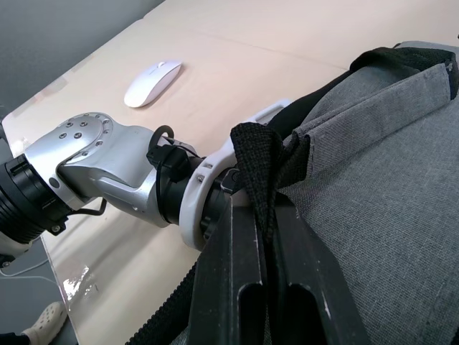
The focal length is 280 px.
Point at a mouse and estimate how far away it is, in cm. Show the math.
Pixel: (153, 83)
Opposite edges: (128, 106), (173, 60)
Apparent size = √((173 − 128)² + (106 − 60)²) = 64 px
Physical size ≈ 11.0 cm
Distance from the camera = focal length × physical size ÷ apparent size = 280 × 11.0 ÷ 64 = 48.1 cm
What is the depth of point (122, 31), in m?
0.693
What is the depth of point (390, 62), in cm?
16.3
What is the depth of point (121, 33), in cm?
68.3
